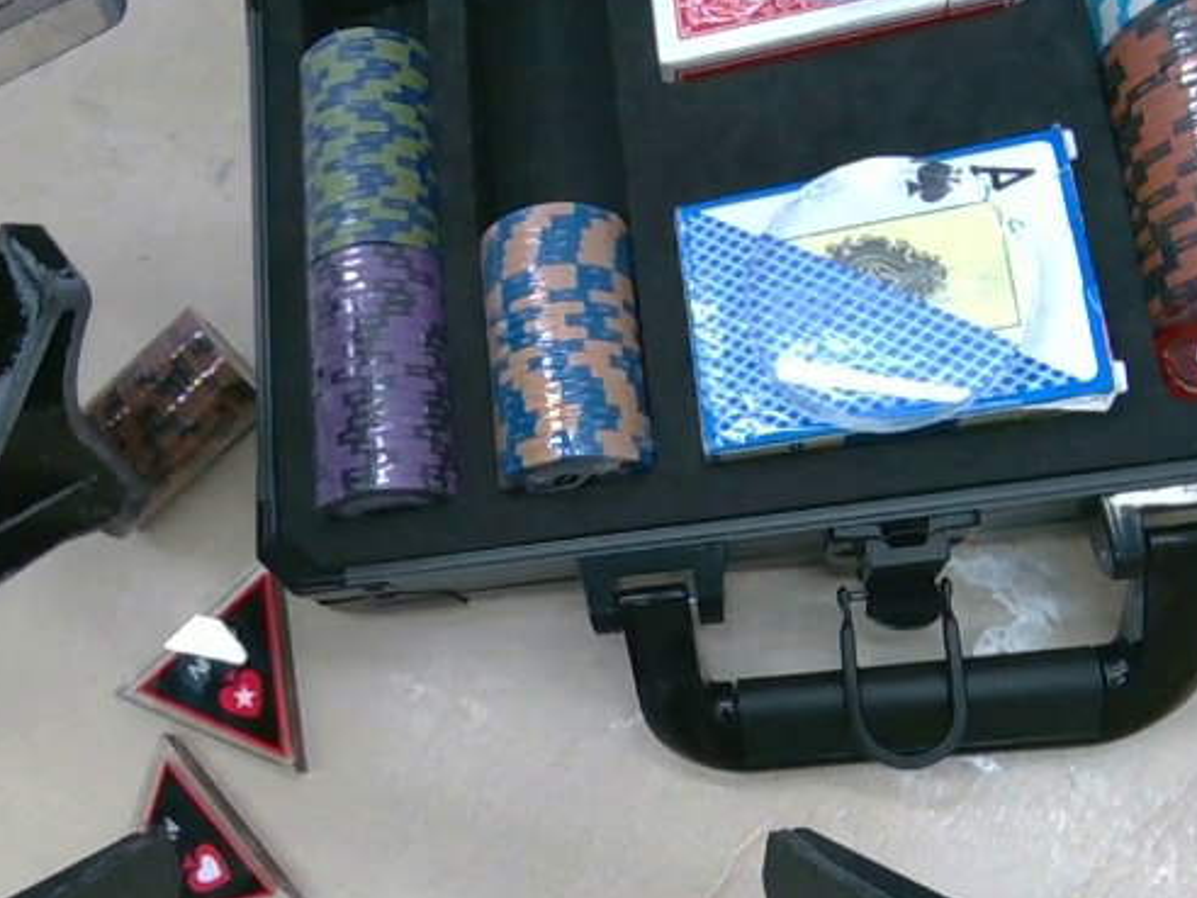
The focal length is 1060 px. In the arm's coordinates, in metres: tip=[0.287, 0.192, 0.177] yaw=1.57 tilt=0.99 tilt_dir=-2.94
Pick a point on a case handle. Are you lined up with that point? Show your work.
Case handle: pixel (1064, 694)
Going straight down, the gripper lands at: (635, 834)
Error right in the picture ≈ 0.111 m
Error up in the picture ≈ 0.032 m
Picture right, in the arm's axes = (cos(yaw), sin(yaw)) = (cos(1.57), sin(1.57)) = (0.001, 1.000)
Picture up, in the arm's axes = (-sin(yaw), cos(yaw)) = (-1.000, 0.001)
Move = error right * picture right + error up * picture up = 0.111 * (0.001, 1.000) + 0.032 * (-1.000, 0.001) = (-0.032, 0.111) m
Target = tip + move = (0.287, 0.192) + (-0.032, 0.111) = (0.255, 0.303) m
Distance to move = sqrt((-0.032)^2 + 0.111^2) = 0.116 m
Lined up (within 0.02 m)? 0.116 >= 0.02, so no
